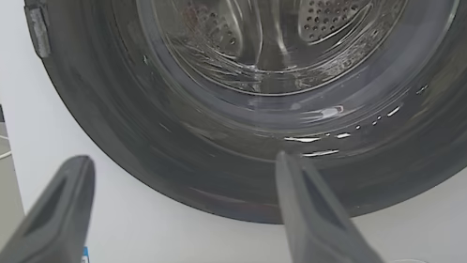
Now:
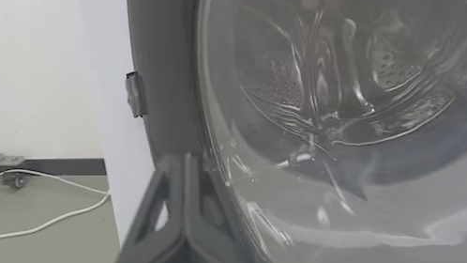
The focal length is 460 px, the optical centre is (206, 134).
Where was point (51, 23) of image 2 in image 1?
out of view
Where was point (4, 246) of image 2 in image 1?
out of view
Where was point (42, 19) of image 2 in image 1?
out of view
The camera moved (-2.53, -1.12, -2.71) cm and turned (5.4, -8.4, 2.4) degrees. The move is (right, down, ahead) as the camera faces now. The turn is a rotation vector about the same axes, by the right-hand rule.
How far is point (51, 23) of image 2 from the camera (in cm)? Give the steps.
In image 1: out of view, so can't triangulate
Depth by eye ≈ 110.3 cm
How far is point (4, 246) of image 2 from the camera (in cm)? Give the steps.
In image 1: out of view, so can't triangulate
Depth by eye ≈ 101.7 cm
